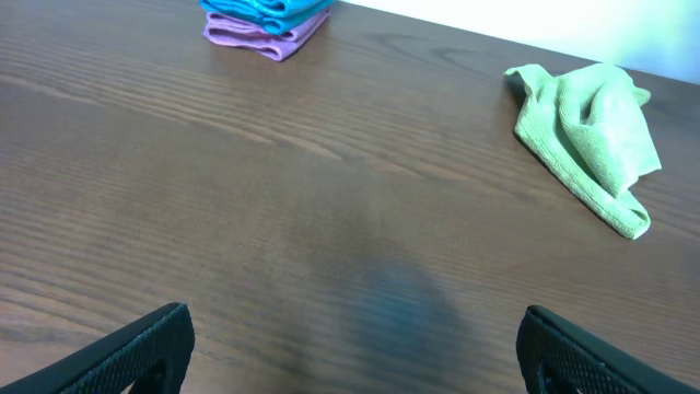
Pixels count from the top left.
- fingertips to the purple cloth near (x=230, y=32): 40.9 cm.
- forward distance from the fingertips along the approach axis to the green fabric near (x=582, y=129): 26.1 cm.
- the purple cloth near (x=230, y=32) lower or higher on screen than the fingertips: Higher.
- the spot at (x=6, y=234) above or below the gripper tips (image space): Above.
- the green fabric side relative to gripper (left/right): Right.
